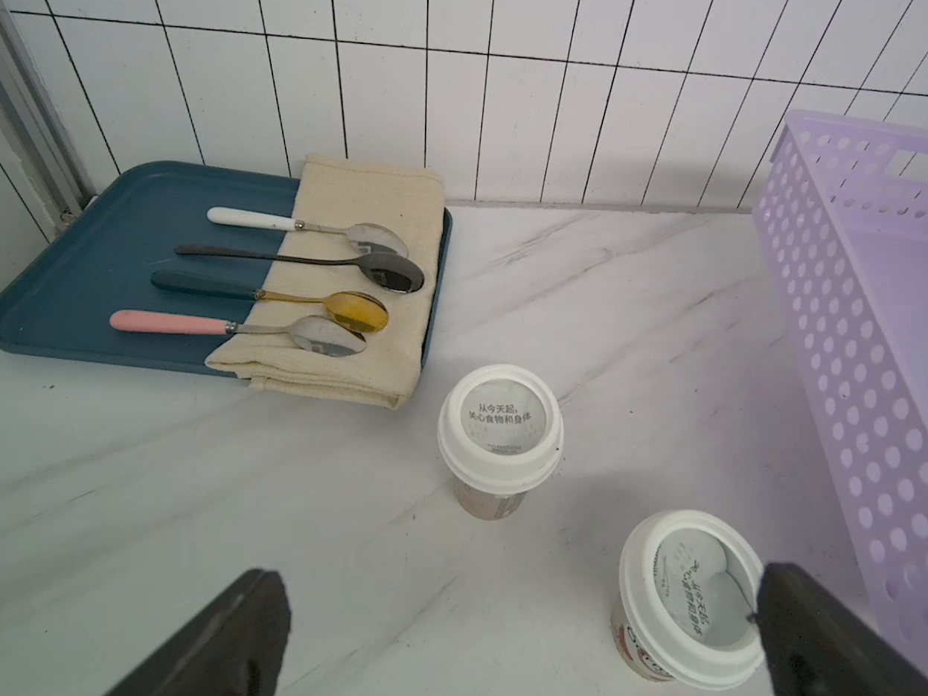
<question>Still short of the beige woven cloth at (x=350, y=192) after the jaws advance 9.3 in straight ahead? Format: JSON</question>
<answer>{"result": true}</answer>
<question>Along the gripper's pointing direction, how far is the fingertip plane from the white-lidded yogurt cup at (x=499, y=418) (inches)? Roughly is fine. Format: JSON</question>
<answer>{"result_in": 7}</answer>
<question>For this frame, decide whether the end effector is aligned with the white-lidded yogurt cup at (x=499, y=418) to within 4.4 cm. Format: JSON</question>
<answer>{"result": false}</answer>
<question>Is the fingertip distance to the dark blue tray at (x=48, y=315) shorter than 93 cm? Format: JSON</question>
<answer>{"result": true}</answer>
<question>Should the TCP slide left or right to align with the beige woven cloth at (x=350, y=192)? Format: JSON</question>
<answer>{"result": "left"}</answer>
